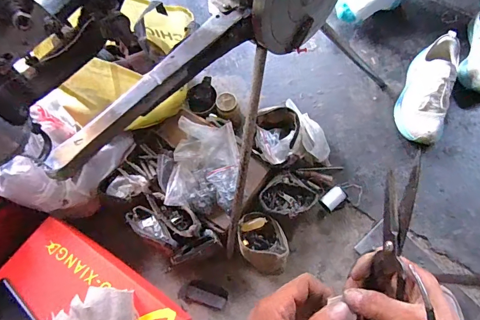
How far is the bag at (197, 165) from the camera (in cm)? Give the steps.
Edges: (226, 123), (207, 215)
True size ≈ 18.2 cm
Apparent size = √((226 − 207)² + (215 − 123)²) = 94 px
Focal length ≈ 370 px
Distance = focal length × true size / apparent size = 370 × 18.2 / 94 = 71.6 cm
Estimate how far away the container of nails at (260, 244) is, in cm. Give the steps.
Edges: (263, 214), (263, 274)
True size ≈ 11.8 cm
Apparent size = 274 − 214 = 60 px
Distance = focal length × true size / apparent size = 370 × 11.8 / 60 = 72.8 cm
